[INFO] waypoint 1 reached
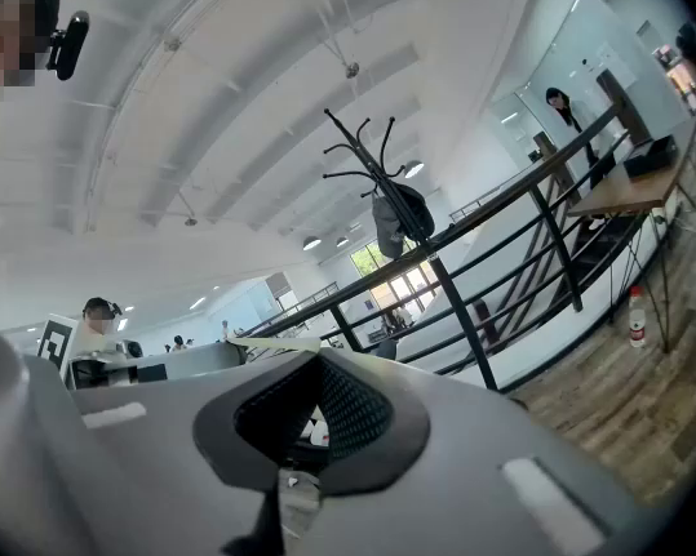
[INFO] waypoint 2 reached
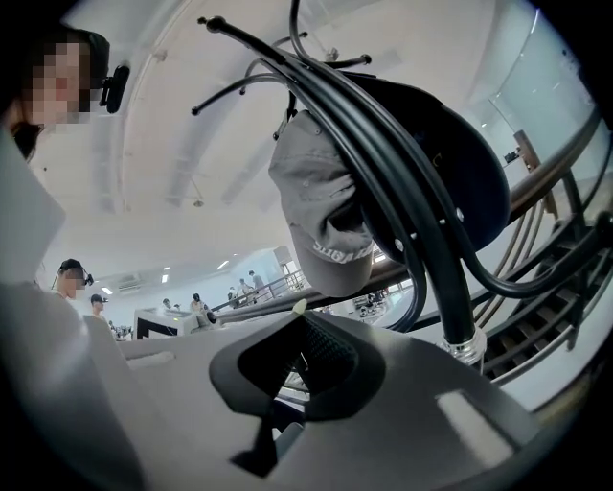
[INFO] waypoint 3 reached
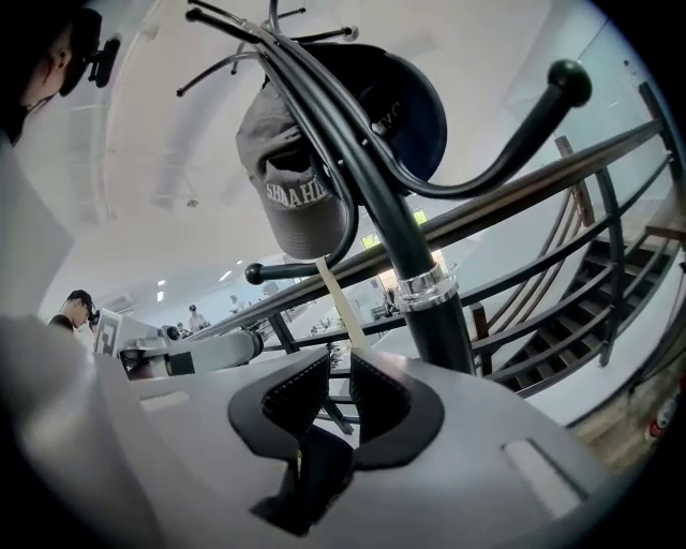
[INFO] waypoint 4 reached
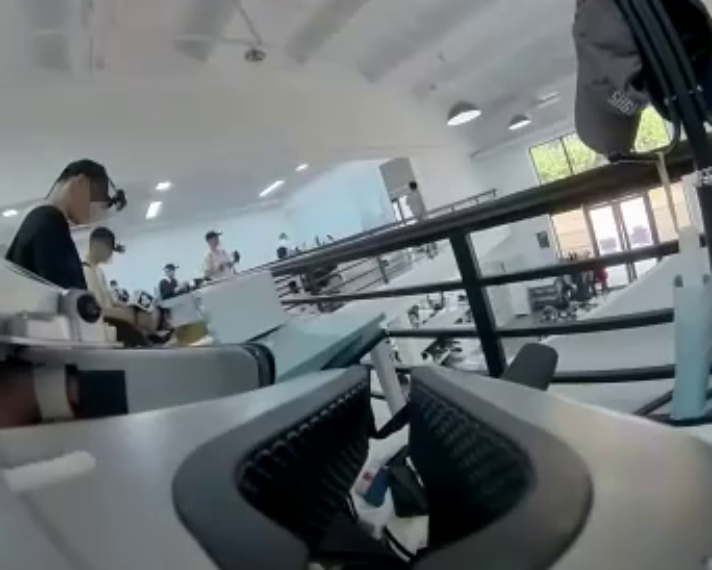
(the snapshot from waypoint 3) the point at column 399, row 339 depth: 2.07 meters
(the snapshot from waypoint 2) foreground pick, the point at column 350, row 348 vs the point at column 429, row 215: the point at column 350, row 348
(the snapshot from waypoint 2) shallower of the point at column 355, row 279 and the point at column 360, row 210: the point at column 360, row 210
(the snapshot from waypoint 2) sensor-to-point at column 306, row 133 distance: 0.14 meters
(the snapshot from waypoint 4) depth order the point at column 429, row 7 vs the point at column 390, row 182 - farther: the point at column 390, row 182
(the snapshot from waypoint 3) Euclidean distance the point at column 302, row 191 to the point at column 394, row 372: 0.17 meters
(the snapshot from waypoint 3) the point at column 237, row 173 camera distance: 2.69 meters
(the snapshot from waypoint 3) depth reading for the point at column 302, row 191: 0.15 meters
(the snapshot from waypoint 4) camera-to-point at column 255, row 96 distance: 3.75 meters
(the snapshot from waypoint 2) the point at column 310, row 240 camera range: 0.16 meters
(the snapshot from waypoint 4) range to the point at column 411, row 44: 3.60 meters
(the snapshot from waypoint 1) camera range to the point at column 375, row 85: 2.50 meters
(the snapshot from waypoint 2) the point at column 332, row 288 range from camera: 0.21 meters
